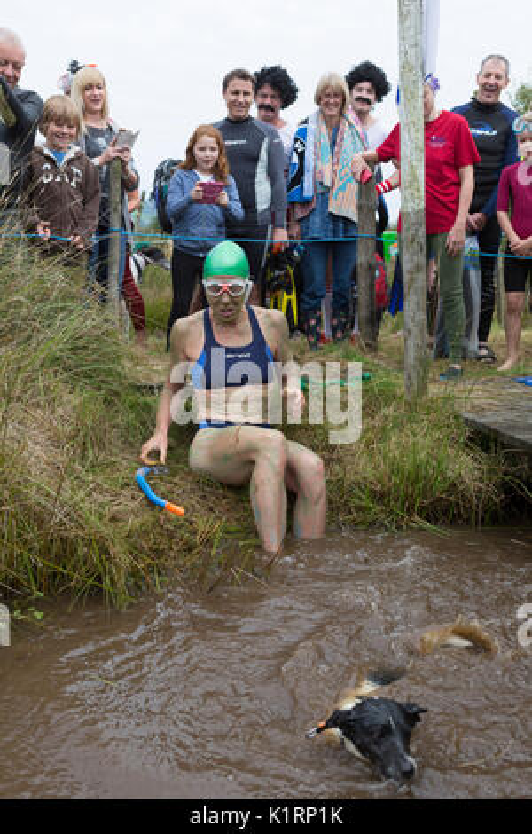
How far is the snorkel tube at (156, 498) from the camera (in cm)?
435.5
